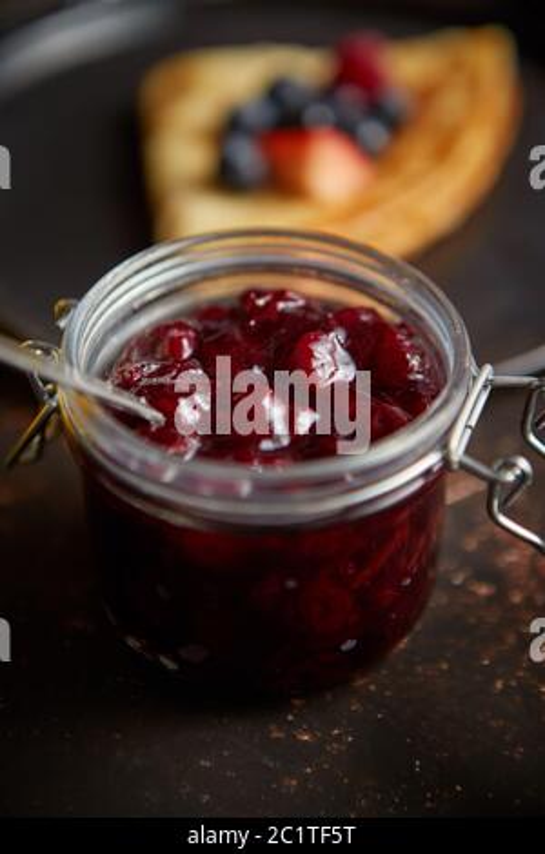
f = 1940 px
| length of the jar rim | 81 mm |
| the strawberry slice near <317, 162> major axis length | 34 mm |
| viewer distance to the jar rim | 368 mm |
